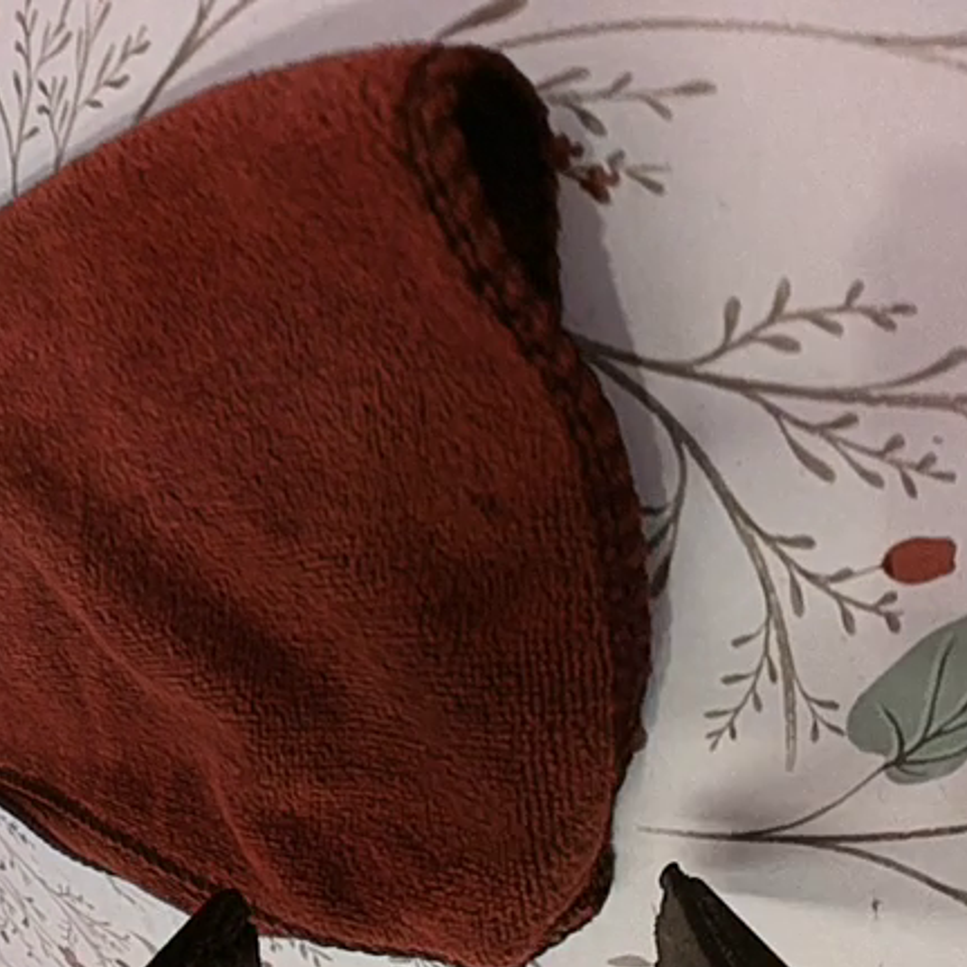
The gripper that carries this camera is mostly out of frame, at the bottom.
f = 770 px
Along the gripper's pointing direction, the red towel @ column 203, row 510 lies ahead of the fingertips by 4.0 centimeters.
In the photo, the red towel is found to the left of the gripper.
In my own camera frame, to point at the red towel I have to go up.
